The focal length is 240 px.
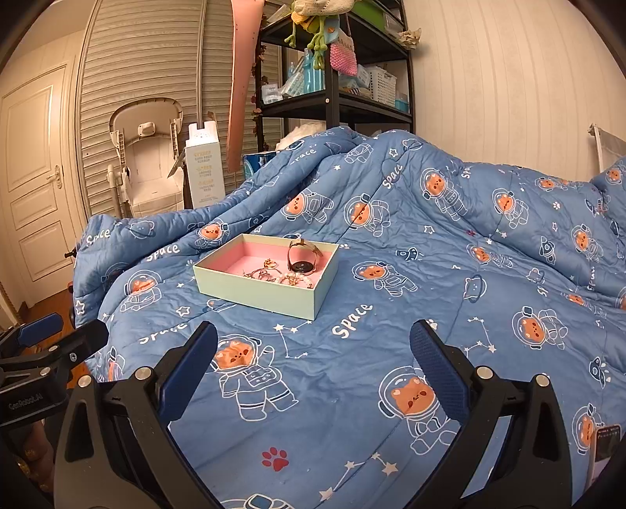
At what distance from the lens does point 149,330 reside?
263 millimetres

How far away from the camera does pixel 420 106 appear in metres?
1.174

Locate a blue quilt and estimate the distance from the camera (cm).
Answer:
(430, 274), 39.2 cm

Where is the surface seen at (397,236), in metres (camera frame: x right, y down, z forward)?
(0.186, -0.035, 0.501)

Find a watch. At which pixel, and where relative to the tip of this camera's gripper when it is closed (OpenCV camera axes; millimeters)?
(301, 257), offset (-21, -28, 316)

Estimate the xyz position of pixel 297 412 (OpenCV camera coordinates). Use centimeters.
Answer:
(-1.4, 14.3, 18.2)

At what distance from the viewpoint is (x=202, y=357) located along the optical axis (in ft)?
0.288

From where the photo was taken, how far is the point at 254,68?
2.961ft

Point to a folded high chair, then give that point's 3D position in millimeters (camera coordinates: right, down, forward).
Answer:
(147,157), at (-1007, -581, 1130)

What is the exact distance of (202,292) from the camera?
35.8 cm

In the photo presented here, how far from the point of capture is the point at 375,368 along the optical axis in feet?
0.752

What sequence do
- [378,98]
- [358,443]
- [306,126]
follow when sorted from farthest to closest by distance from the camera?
[378,98], [306,126], [358,443]

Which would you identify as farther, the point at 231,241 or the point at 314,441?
the point at 231,241

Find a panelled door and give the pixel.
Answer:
(35,176)

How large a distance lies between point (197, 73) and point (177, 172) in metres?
0.777

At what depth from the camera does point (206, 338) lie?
0.308ft

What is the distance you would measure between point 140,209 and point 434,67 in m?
1.880

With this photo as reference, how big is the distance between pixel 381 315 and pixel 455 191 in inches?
14.38

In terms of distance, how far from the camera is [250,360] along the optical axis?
0.792 ft

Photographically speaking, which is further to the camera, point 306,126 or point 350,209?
point 306,126

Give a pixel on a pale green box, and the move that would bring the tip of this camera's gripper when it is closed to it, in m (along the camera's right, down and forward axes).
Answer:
[254, 292], offset (-0.079, 0.017, 0.188)

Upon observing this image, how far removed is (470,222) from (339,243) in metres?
0.317
